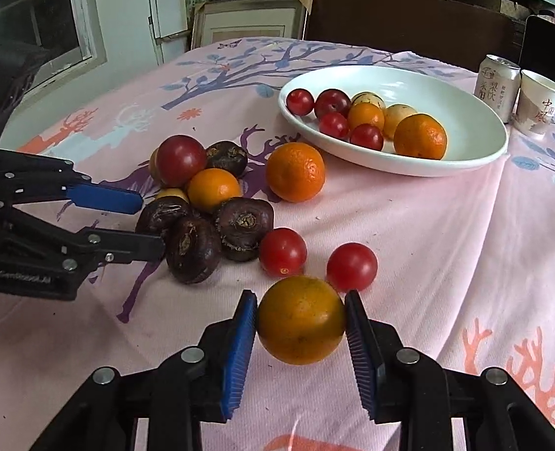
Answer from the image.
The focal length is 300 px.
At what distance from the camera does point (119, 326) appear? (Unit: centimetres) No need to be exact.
About 17 centimeters.

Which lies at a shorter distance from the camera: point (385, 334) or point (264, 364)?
It looks like point (385, 334) is nearer.

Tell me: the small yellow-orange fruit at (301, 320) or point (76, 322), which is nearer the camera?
The small yellow-orange fruit at (301, 320) is the nearer one.

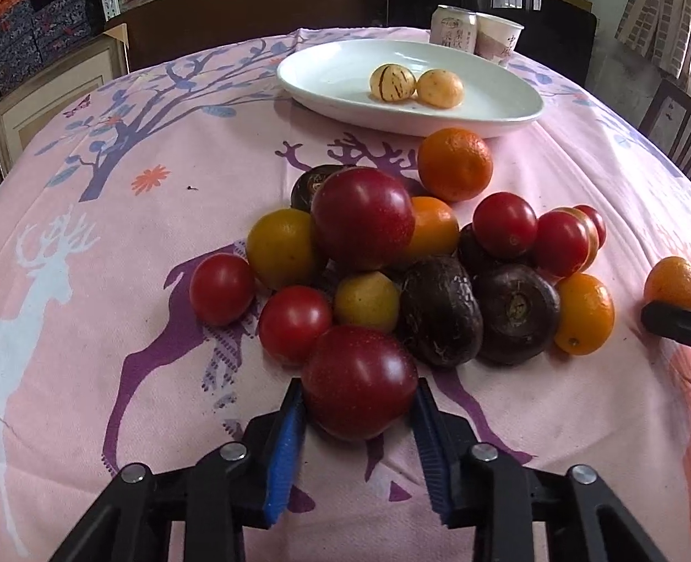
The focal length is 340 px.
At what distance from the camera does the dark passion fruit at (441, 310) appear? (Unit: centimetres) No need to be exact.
About 11 centimeters.

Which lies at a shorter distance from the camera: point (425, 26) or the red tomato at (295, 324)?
It looks like the red tomato at (295, 324) is nearer.

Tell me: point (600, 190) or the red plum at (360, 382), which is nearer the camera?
The red plum at (360, 382) is the nearer one.

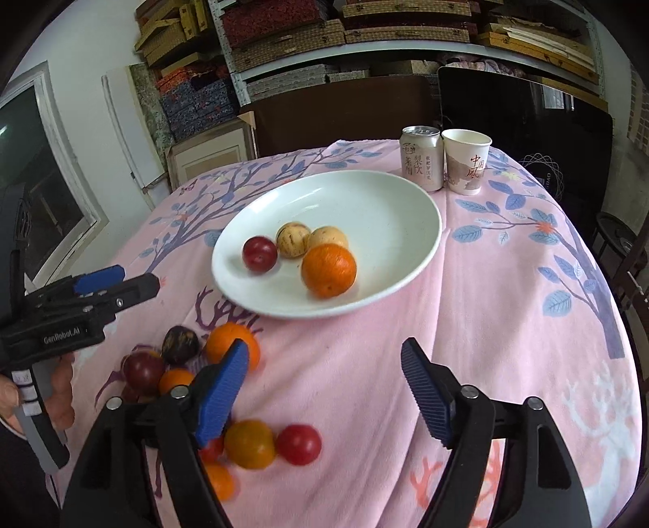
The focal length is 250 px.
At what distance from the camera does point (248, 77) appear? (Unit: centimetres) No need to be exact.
About 87 centimeters.

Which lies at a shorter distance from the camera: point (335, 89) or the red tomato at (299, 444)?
It looks like the red tomato at (299, 444) is nearer.

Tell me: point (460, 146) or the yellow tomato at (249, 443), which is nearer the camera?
The yellow tomato at (249, 443) is the nearer one.

